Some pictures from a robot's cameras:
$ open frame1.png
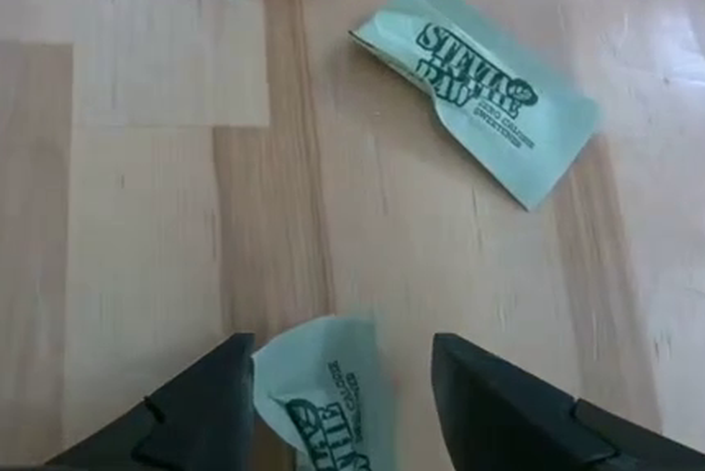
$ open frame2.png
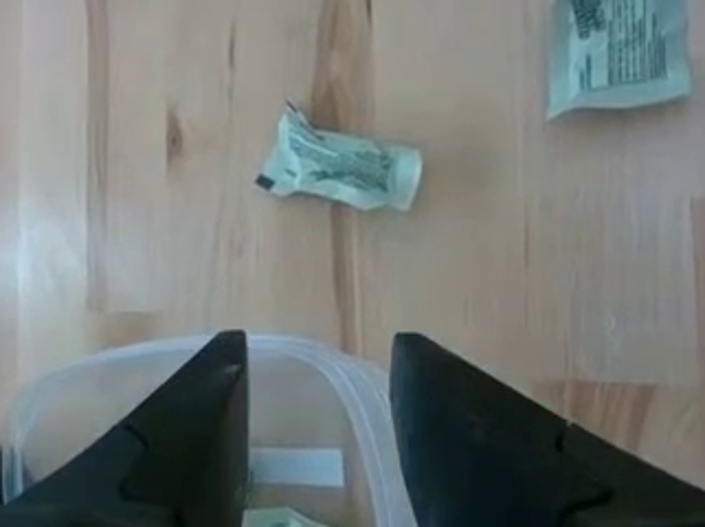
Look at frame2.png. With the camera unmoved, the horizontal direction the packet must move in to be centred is left.
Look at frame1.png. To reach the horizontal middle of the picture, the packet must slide left.
